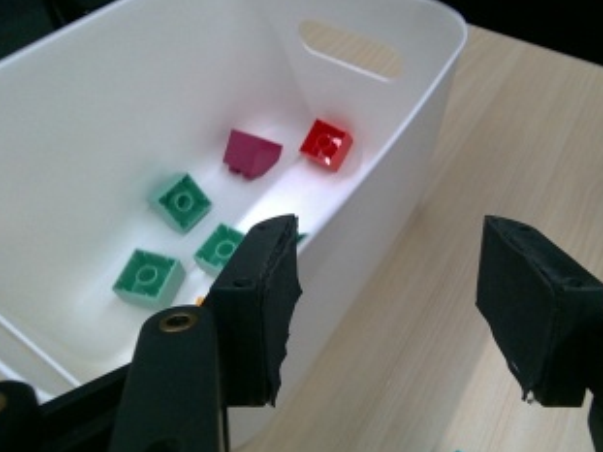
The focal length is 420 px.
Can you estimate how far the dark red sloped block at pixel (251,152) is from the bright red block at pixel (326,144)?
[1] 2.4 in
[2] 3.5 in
1
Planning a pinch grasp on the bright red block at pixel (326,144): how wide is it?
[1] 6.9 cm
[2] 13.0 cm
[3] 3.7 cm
3
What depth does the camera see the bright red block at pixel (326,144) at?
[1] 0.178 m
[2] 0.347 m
2
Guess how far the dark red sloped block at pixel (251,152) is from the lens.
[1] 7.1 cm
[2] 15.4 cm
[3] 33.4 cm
3
